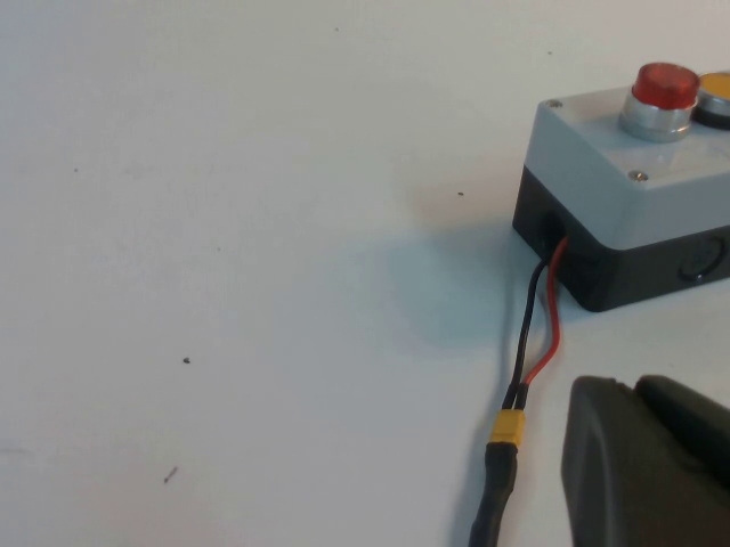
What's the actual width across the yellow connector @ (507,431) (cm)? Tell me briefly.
The real-world width of the yellow connector @ (507,431) is close to 1.0 cm.
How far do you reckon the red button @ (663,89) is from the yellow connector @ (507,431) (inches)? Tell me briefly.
The real-world distance between the red button @ (663,89) and the yellow connector @ (507,431) is approximately 5.6 in.
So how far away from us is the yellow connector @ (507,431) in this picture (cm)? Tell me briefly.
Relative to the camera, the yellow connector @ (507,431) sits at a depth of 25.5 cm.
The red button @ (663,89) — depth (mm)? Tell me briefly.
The red button @ (663,89) is at a depth of 267 mm.
